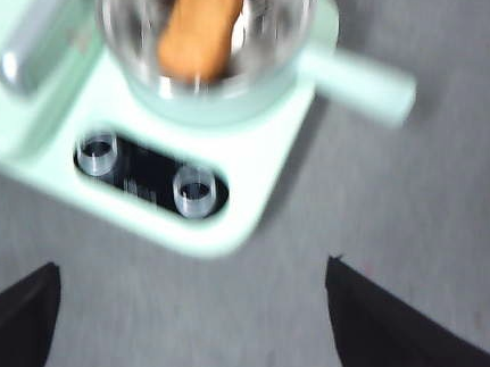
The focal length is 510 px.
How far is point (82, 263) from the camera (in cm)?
45.4
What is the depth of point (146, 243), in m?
0.45
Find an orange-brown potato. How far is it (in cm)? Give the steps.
Pixel: (194, 46)
Edges: (172, 13), (230, 34)
Size in the image = √((230 - 172)² + (34 - 13)²) = 62 px
Physical size ≈ 4.4 cm
Depth = focal length × physical size / size in the image = 510 × 4.4 / 62 = 36.2 cm
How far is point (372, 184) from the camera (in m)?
0.45
